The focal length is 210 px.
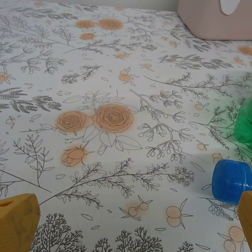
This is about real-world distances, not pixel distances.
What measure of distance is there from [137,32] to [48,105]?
196mm

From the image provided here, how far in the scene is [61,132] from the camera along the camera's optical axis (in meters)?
0.194

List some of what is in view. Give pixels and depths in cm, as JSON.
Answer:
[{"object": "blue cap", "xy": [232, 181], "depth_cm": 13.4}]

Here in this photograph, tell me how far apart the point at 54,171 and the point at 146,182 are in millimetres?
75

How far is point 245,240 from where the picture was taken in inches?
5.69

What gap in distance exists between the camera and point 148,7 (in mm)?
421

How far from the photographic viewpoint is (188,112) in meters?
0.222

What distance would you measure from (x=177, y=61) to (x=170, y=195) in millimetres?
193

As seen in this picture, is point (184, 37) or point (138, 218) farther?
point (184, 37)

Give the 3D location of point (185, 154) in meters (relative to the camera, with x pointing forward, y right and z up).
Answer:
(0.188, 0.055, -0.026)

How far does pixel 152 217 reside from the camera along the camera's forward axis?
15.1cm

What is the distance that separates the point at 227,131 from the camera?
0.209 m

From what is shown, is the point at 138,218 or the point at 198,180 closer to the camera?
the point at 138,218

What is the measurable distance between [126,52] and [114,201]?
208 millimetres

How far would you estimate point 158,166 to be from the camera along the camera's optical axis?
17.8cm

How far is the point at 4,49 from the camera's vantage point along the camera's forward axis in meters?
0.271

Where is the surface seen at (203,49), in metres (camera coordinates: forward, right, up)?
(0.312, 0.119, 0.119)

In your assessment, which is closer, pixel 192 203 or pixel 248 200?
pixel 248 200
